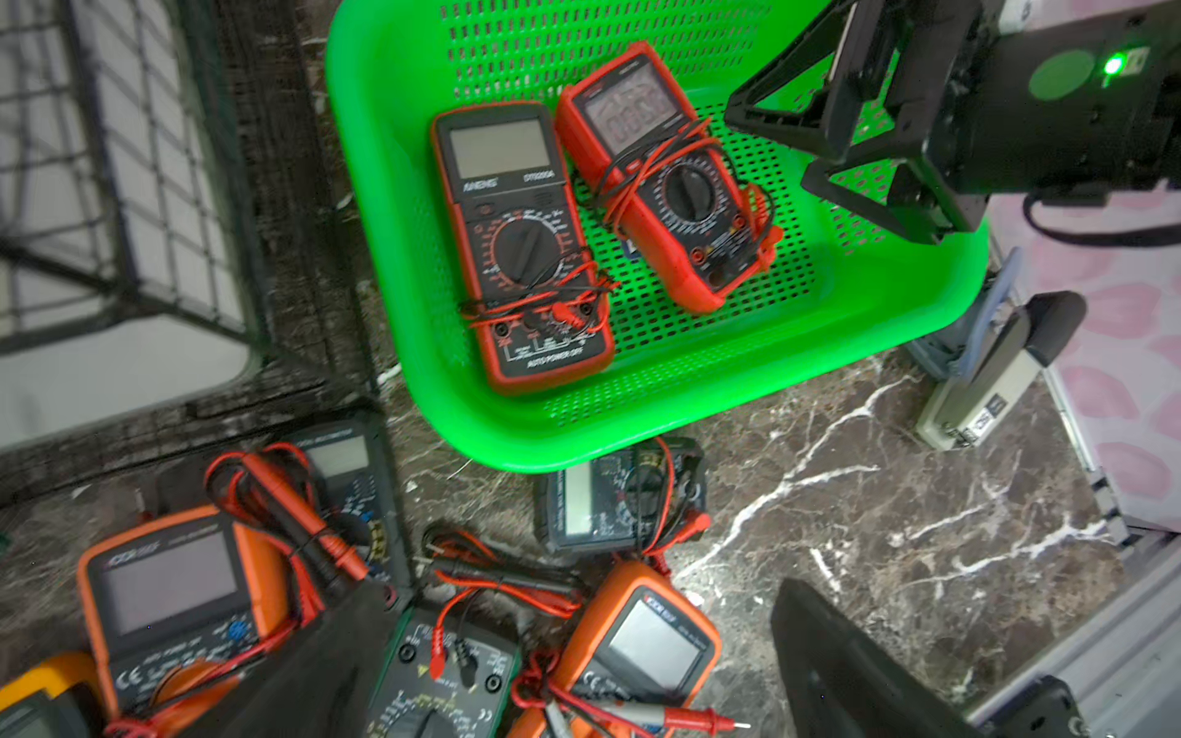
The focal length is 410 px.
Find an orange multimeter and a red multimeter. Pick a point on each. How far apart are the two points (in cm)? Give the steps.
Orange multimeter: at (641, 652), depth ≈ 25.6 cm
Red multimeter: at (695, 229), depth ≈ 27.8 cm
Difference in the image plane ≈ 25.6 cm
Depth difference = 27.8 − 25.6 = 2.2 cm
Straight-line distance = √(difference in the image plane² + depth difference²) = √(25.6² + 2.2²) = 25.7 cm
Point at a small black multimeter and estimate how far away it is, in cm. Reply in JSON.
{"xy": [604, 495], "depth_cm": 26.3}
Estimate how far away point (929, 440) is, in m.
0.358
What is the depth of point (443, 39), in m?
0.238
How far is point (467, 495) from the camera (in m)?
0.289
